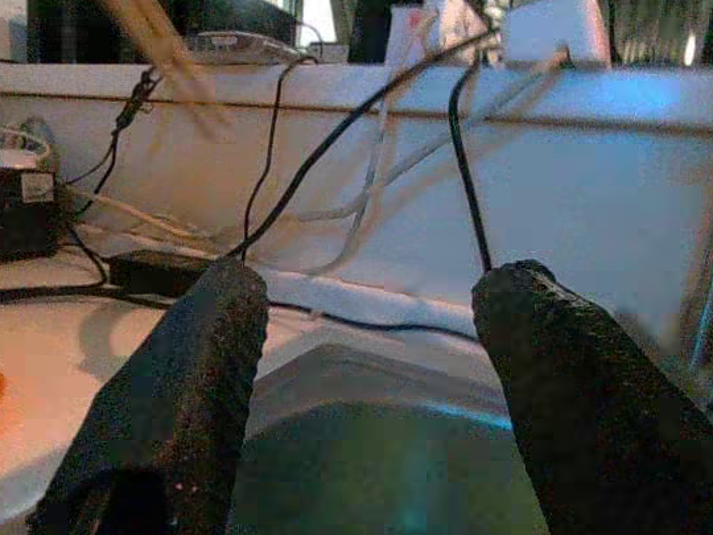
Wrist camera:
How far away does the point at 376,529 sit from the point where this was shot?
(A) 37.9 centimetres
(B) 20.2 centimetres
(A)
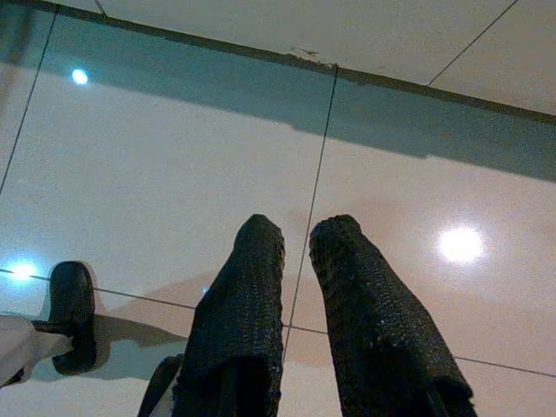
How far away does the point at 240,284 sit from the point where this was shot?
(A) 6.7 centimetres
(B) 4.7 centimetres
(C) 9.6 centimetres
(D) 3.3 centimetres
(A)
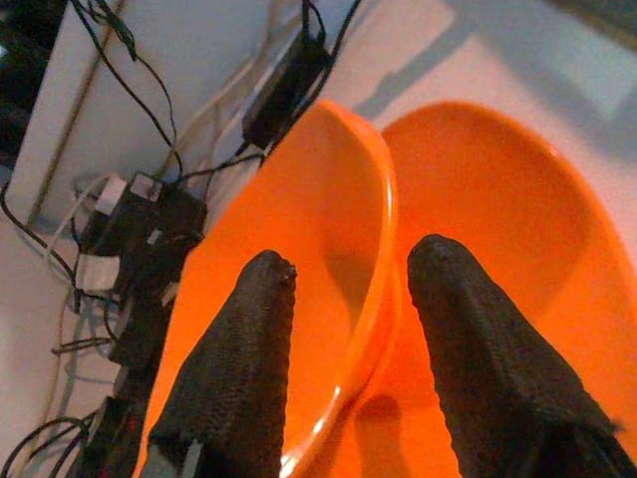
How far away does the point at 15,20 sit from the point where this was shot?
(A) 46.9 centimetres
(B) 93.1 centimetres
(A)
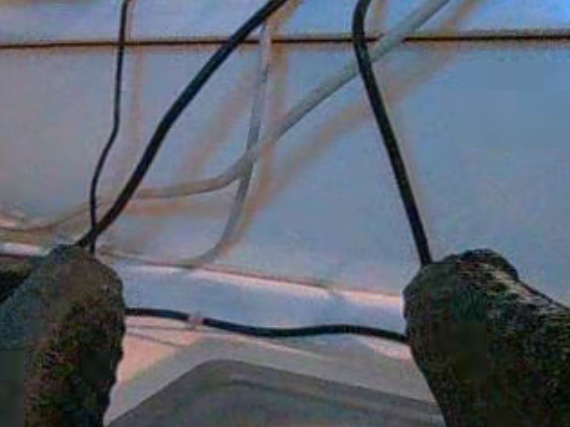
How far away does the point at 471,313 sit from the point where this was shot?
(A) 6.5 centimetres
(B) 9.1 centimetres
(B)
